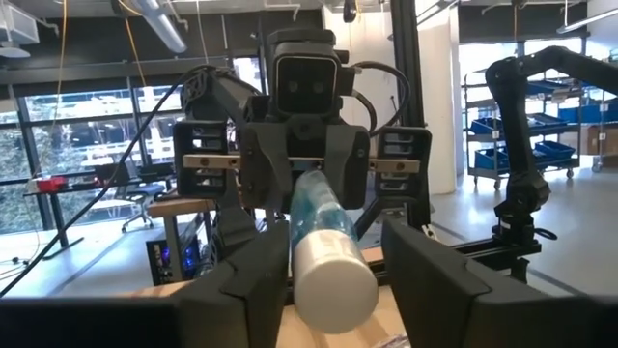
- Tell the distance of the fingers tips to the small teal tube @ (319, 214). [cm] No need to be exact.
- 1 cm.
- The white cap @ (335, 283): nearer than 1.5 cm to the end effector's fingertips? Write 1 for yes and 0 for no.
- 0
